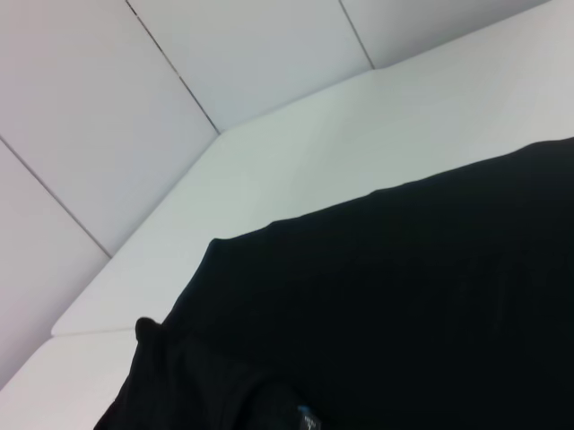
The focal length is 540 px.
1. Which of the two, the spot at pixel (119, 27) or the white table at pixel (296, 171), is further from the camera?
The spot at pixel (119, 27), I'd say.
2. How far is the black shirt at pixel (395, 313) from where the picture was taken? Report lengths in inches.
The black shirt at pixel (395, 313) sits about 17.8 in away.
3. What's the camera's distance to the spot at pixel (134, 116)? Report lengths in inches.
Its depth is about 42.3 in.
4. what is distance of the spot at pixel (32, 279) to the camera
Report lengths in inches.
About 35.2 in.
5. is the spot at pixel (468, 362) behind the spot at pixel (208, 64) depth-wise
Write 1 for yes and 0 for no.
0
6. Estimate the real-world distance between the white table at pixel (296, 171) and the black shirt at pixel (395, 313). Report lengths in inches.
Somewhere around 16.0 in.
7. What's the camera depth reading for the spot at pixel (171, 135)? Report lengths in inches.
Roughly 44.8 in from the viewpoint.
